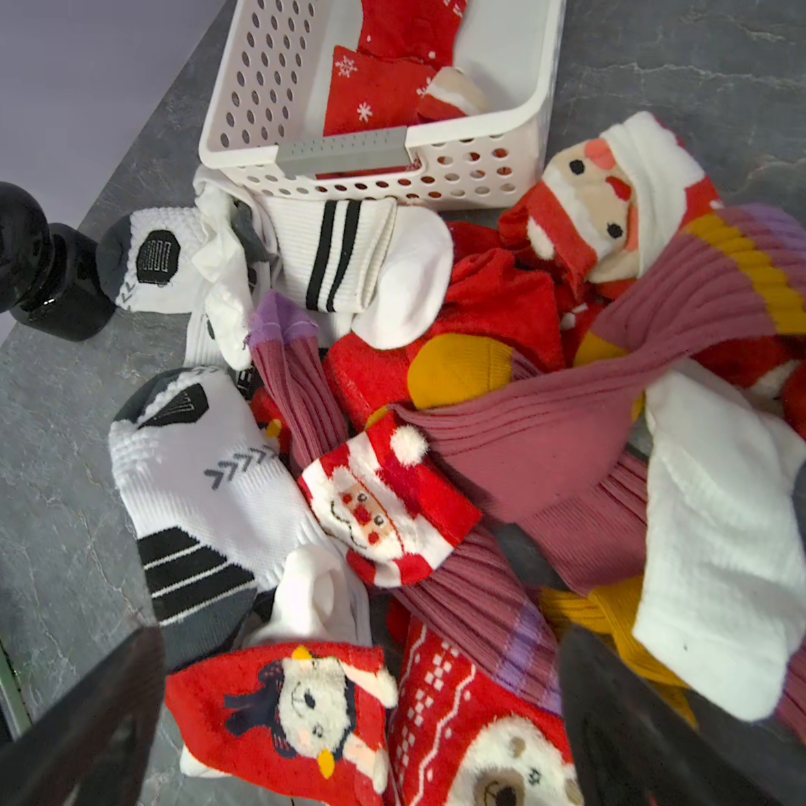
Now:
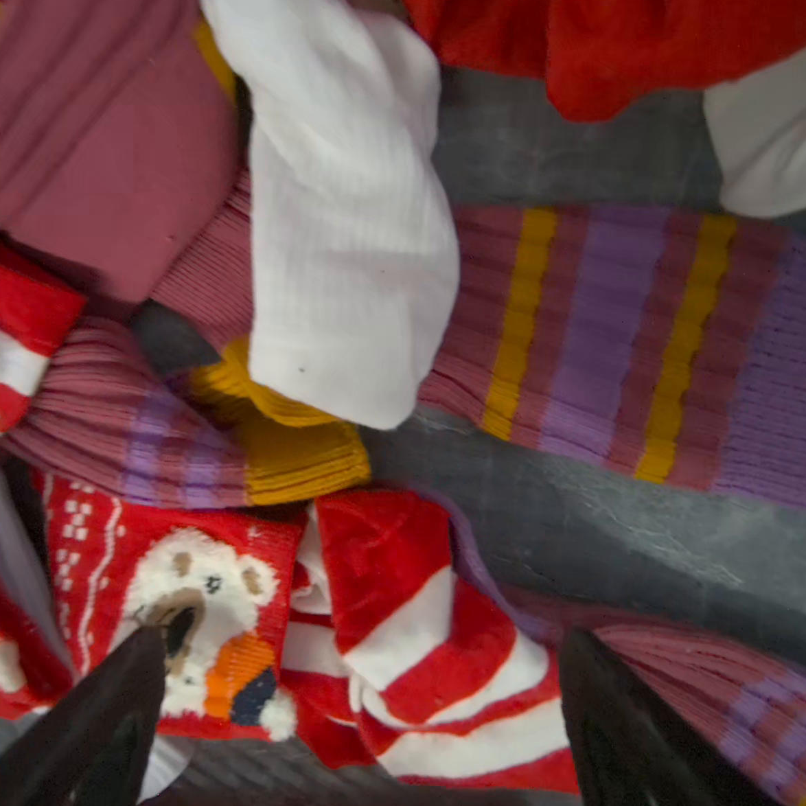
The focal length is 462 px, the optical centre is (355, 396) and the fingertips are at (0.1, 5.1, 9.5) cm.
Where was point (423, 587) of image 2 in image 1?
out of view
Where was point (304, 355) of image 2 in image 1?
[688, 637]
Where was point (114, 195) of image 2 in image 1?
[532, 461]
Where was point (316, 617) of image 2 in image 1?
out of view
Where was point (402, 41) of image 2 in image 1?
[788, 438]
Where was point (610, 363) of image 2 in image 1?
out of view
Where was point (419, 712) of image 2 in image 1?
out of view
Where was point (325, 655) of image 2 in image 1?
out of view
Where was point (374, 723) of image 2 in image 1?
out of view
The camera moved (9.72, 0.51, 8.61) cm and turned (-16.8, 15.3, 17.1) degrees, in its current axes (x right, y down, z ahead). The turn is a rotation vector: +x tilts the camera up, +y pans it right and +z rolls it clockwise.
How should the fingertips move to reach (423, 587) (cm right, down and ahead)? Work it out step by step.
In image 1: out of view, so can't triangulate
Depth ~ 12.4 cm
Right of the camera ~ 1.8 cm
Down from the camera ~ 4.8 cm
Offset = (right, down, depth) - fingertips = (1.8, 4.8, 12.4) - (0.1, 5.1, 9.5) = (1.7, -0.3, 2.9) cm
If I closed now, would that point be between the fingertips? no
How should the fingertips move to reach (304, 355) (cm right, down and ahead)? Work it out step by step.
In image 1: (688, 637)
Lens distortion: small
With the camera's turn undone = (688, 637) rotated by (16.8, -15.3, -17.1) degrees = (539, 396)
Disparity in x = 539 - 304 = 235 px
Pixels from centre = 539 - 355 = 184 px
Depth = (focal length * move right - pixels from centre * move ahead) / disparity = (462 * 9.72 - 184 * 8.61) / 235 = (4490.64 - 1584.24) / 235 = 2906.4 / 235 = 12.4 cm
Right of the camera = (x - centre x) * depth / focal length = (304 - 355) * 12.4 / 462 = -1.4 cm
Down from the camera = (y - centre y) * depth / focal length = (355 - 396) * 12.4 / 462 = -1.1 cm
Offset = (right, down, depth) - fingertips = (-1.4, -1.1, 12.4) - (0.1, 5.1, 9.5) = (-1.5, -6.2, 2.9) cm
If I closed now, would that point be between the fingertips? no
